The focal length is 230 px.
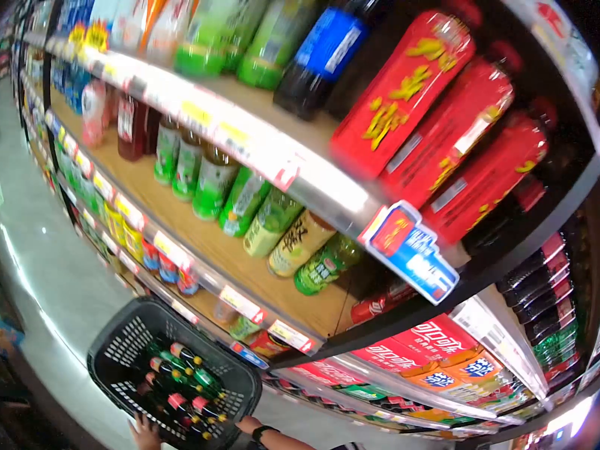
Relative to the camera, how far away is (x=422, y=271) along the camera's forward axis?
0.734 feet

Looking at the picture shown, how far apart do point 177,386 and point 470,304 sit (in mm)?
985

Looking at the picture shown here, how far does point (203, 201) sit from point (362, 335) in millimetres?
392

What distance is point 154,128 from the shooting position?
432mm

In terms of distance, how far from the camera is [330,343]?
417 mm

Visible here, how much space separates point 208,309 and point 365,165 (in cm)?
60.6

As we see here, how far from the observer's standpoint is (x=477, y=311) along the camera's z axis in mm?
235

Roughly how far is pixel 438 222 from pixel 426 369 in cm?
39.8

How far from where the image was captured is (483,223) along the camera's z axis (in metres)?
0.295

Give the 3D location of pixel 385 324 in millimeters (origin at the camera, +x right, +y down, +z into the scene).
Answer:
(140, 159, 330)

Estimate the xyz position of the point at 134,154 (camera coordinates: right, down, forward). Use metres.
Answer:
(-0.395, -0.173, 0.433)

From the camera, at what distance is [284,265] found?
0.431m

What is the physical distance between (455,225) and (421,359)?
12.82 inches

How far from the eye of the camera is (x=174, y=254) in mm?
398

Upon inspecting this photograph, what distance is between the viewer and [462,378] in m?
0.366

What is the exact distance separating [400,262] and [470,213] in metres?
0.099

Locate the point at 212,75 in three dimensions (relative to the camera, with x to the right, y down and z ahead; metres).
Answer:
(-0.106, -0.189, 0.231)

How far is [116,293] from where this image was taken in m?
0.987
